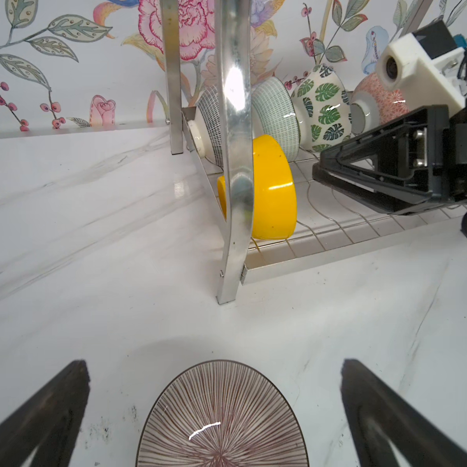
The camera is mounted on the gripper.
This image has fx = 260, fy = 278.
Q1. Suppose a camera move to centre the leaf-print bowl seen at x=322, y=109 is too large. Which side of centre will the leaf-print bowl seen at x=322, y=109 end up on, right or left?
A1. left

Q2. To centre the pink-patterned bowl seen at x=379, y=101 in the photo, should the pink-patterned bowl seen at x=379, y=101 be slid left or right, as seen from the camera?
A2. left

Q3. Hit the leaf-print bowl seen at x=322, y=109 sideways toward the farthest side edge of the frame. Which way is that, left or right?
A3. left

